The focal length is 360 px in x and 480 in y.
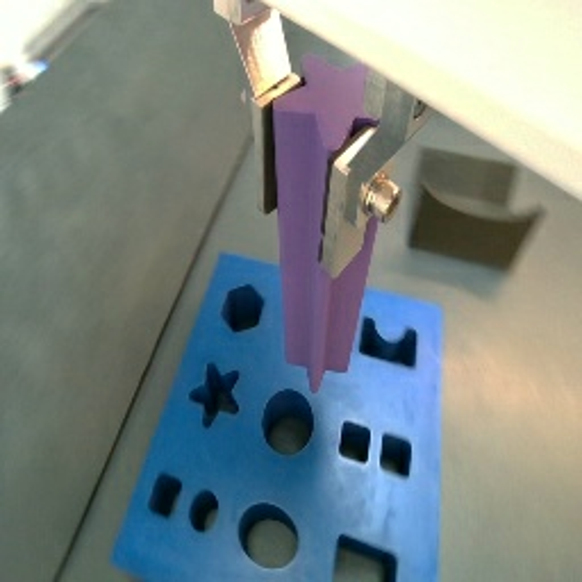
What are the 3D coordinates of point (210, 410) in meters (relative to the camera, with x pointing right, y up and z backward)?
(-0.070, -0.083, -0.338)

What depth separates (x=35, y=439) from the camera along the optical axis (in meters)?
0.298

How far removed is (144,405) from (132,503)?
3.89 inches

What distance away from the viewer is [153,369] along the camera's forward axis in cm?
38.0

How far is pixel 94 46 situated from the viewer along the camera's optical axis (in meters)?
0.389

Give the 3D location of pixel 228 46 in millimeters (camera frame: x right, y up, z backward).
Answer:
(-84, 279, -533)

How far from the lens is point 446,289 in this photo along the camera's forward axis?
406mm

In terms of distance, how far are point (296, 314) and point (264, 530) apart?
175 millimetres

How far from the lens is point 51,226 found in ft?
1.089

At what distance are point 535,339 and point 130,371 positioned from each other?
423 mm

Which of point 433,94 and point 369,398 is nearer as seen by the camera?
point 433,94

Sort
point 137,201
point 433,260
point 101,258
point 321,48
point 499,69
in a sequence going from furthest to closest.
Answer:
point 321,48 → point 433,260 → point 137,201 → point 101,258 → point 499,69

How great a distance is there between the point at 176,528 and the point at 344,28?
27.3 cm

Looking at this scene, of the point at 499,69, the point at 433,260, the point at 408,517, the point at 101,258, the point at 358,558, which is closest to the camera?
the point at 499,69

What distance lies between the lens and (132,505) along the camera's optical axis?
274mm

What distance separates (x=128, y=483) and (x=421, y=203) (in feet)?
1.208

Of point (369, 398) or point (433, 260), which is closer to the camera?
point (369, 398)

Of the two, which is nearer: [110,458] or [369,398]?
[369,398]

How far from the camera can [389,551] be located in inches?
9.92

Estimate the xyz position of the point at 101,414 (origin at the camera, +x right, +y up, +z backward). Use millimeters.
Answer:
(-174, -87, -337)

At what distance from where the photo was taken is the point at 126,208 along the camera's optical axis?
0.386m

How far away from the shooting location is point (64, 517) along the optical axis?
0.304 metres

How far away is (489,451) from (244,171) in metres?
0.391
